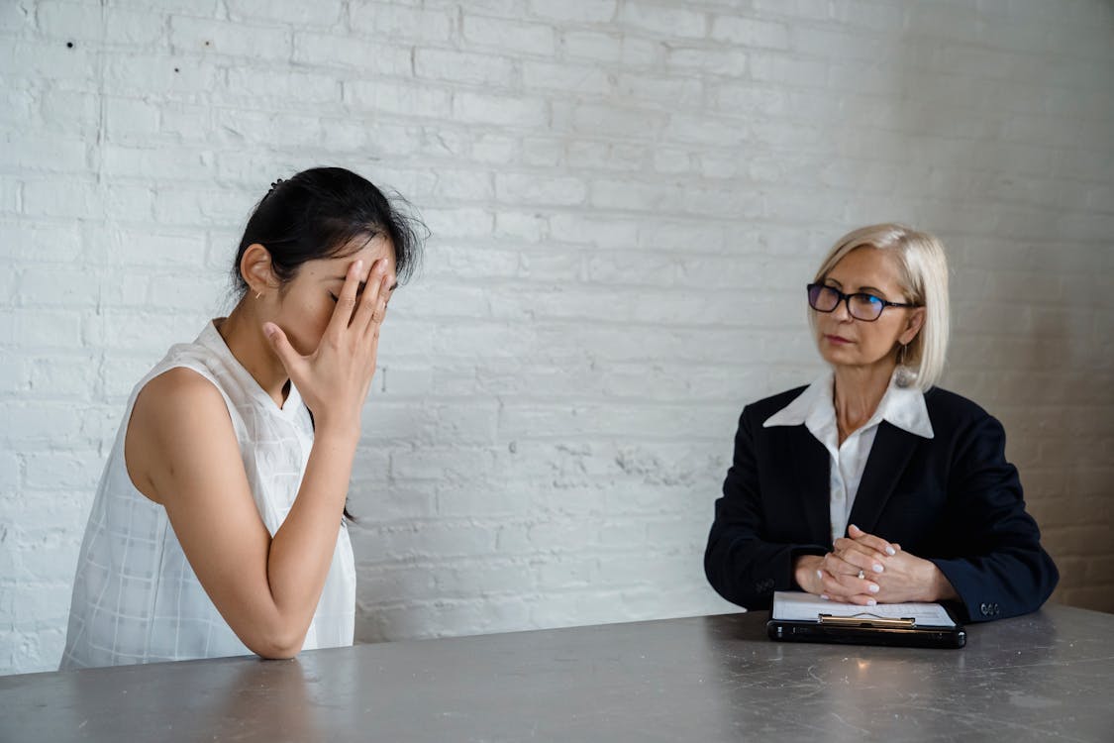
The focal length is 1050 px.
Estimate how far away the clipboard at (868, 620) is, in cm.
145.1
